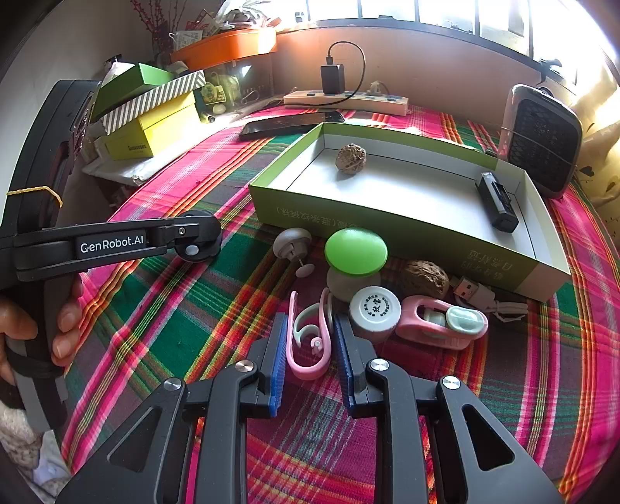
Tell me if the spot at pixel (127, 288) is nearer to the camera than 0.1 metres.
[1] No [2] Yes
1
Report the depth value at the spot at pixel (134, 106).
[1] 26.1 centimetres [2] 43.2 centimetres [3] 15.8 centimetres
1
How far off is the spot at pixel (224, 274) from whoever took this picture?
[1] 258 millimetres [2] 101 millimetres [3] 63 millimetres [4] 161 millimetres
4
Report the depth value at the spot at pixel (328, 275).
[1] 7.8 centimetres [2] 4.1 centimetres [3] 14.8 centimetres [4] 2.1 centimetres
3
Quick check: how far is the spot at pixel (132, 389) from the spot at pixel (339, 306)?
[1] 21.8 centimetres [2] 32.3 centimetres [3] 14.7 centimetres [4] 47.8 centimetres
3
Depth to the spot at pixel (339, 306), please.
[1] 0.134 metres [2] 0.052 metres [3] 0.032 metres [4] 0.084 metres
1
